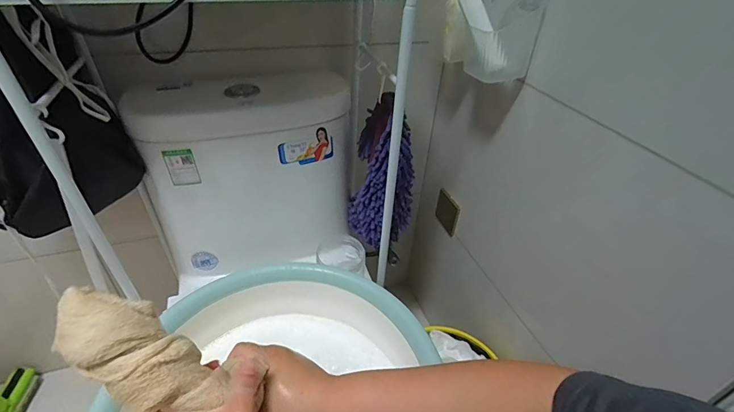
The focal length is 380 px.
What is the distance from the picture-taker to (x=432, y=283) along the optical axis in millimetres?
1130

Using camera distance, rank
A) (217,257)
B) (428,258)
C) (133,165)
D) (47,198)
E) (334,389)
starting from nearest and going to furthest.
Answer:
1. (334,389)
2. (47,198)
3. (133,165)
4. (217,257)
5. (428,258)

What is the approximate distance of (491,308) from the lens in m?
0.871

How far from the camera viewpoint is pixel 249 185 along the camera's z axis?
734 millimetres

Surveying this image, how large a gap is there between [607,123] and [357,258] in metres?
0.443

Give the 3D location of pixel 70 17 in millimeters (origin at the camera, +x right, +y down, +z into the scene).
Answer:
(-461, -293, 587)

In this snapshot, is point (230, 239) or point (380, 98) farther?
point (230, 239)

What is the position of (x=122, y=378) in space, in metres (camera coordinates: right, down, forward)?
(-0.187, 0.132, 0.290)

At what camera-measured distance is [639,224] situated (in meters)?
0.571

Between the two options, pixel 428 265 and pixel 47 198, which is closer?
pixel 47 198

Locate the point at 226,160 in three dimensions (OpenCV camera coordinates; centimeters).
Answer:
(-25.0, -8.2, 67.6)

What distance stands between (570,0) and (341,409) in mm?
544

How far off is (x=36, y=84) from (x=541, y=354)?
37.03 inches

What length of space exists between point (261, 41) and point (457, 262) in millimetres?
710

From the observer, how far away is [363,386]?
355 millimetres

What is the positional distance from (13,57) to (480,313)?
3.142 ft

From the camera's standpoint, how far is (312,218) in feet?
2.754

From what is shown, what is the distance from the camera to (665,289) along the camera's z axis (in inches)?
23.70

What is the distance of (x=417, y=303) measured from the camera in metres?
1.219

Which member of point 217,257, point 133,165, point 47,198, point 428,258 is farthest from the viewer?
point 428,258

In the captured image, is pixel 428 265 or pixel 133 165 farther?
pixel 428 265

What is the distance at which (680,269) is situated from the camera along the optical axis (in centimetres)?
56.9

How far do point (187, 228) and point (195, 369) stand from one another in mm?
461
